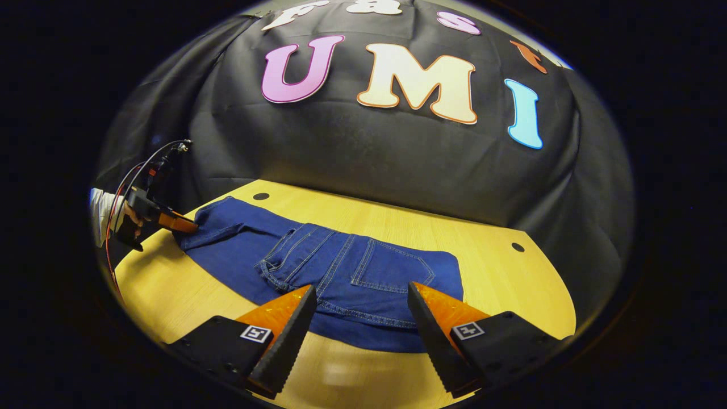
Estimate the camera's range to the spot at column 376, row 220. Measure in cm.
~50.6 centimetres
More than 68 centimetres between the camera and the spot at column 469, row 268?
Nope
camera to the spot at column 446, row 120 longer than camera to the spot at column 218, row 143?
Nope
